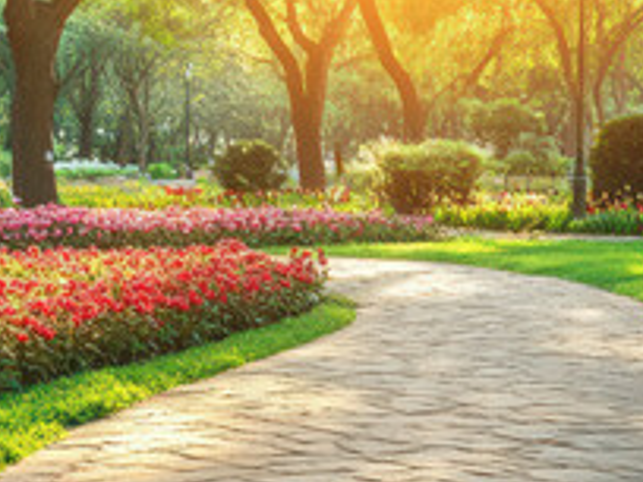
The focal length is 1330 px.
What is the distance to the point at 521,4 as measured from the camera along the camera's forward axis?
123 feet

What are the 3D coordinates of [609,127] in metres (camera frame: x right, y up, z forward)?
(5.17, 2.03, 23.57)

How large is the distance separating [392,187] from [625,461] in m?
18.7

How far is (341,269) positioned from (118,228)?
10.5 ft

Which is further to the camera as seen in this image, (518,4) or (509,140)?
(509,140)

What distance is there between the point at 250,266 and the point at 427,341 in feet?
7.25

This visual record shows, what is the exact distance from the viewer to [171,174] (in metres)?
47.9

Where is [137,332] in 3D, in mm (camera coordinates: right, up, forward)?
(-1149, -571, 8399)

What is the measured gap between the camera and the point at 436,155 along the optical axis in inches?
944

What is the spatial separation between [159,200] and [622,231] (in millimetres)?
9051

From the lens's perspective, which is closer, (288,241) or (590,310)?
(590,310)

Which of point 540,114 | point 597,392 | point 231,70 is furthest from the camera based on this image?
point 231,70

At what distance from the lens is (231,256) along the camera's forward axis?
37.0 feet

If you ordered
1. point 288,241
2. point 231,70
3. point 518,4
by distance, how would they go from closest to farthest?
1. point 288,241
2. point 518,4
3. point 231,70

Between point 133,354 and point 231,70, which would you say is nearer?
point 133,354

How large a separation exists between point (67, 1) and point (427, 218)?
21.2 ft

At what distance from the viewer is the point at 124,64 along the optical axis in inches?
2224

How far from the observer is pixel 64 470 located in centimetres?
541

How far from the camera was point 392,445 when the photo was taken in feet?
19.1

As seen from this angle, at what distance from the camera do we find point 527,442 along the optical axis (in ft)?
19.4

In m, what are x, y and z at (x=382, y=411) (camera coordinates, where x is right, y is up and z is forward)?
(0.31, -0.85, 6.67)

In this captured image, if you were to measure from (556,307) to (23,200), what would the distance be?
11.2m

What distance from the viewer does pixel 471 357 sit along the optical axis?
8.49 meters
